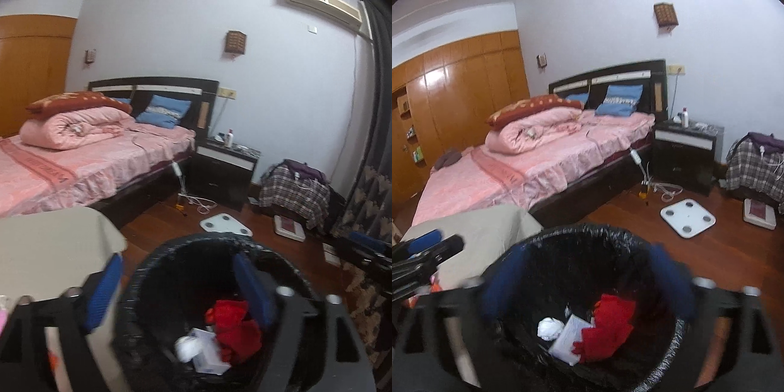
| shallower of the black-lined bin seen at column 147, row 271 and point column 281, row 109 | The black-lined bin seen at column 147, row 271. |
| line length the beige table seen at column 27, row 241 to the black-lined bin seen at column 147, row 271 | 26 centimeters. |
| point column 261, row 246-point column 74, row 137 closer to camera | Point column 261, row 246. |
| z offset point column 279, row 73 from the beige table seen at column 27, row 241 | 103 centimeters. |
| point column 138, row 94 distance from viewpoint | 179 centimeters. |
